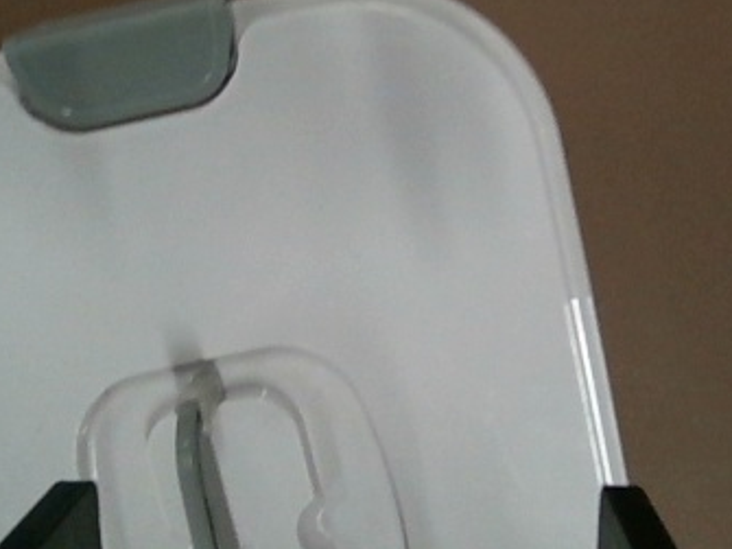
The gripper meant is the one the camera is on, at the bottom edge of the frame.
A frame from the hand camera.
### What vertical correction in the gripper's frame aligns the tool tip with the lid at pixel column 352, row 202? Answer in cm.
5.7 cm up

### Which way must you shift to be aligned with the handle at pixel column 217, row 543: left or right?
left

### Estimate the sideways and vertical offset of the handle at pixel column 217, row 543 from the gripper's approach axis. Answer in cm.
4.7 cm to the left, 4.9 cm down

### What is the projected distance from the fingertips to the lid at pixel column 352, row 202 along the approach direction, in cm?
around 8.7 cm

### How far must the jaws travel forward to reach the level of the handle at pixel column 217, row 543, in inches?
around 3.7 in

